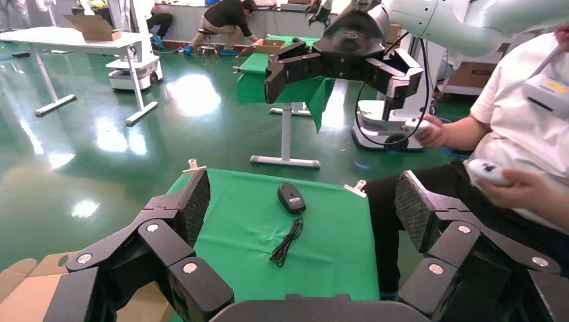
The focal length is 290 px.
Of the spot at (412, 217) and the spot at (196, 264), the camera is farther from the spot at (412, 217).
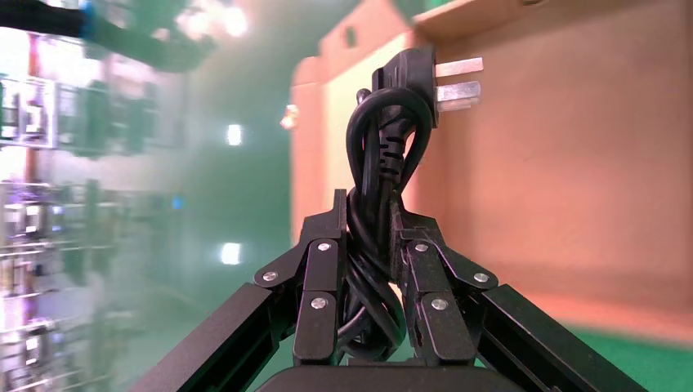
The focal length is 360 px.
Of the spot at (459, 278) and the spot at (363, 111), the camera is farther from the spot at (363, 111).
